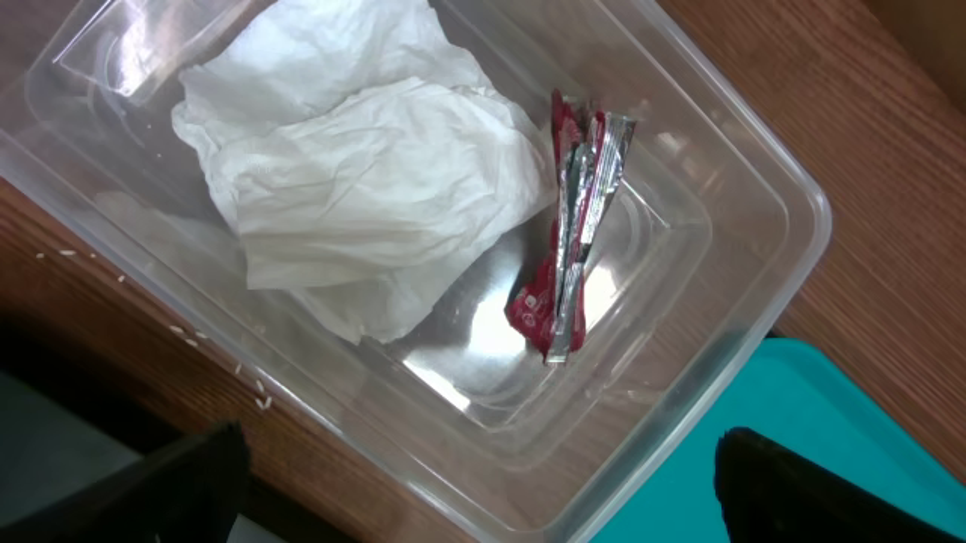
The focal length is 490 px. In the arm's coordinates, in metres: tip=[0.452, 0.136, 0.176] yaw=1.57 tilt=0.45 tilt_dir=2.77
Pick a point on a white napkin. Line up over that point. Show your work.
White napkin: pixel (378, 165)
Spot straight below the gripper: (429, 322)
Offset right in the image ≈ -0.026 m
Offset up in the image ≈ 0.078 m
Image right, in the arm's axes = (cos(yaw), sin(yaw)) = (cos(1.57), sin(1.57)) = (0.001, 1.000)
Image up, in the arm's axes = (-sin(yaw), cos(yaw)) = (-1.000, 0.001)
Move = offset right · image right + offset up · image up = -0.026 · (0.001, 1.000) + 0.078 · (-1.000, 0.001) = (-0.078, -0.026) m
New position = tip + move = (0.452, 0.136) + (-0.078, -0.026) = (0.374, 0.110) m
Length of the move = √((-0.078)² + (-0.026)²) = 0.082 m
Lined up before the move (within 0.02 m)? 0.082 ≥ 0.02, so no
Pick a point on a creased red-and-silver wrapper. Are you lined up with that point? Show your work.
Creased red-and-silver wrapper: pixel (592, 130)
Spot straight below the gripper: (429, 322)
Offset right in the image ≈ 0.060 m
Offset up in the image ≈ 0.088 m
Image right, in the arm's axes = (cos(yaw), sin(yaw)) = (cos(1.57), sin(1.57)) = (0.001, 1.000)
Image up, in the arm's axes = (-sin(yaw), cos(yaw)) = (-1.000, 0.001)
Move = offset right · image right + offset up · image up = 0.060 · (0.001, 1.000) + 0.088 · (-1.000, 0.001) = (-0.088, 0.060) m
New position = tip + move = (0.452, 0.136) + (-0.088, 0.060) = (0.364, 0.196) m
Length of the move = √((-0.088)² + 0.060²) = 0.107 m
Lined up (within 0.02 m)? 0.107 ≥ 0.02, so no
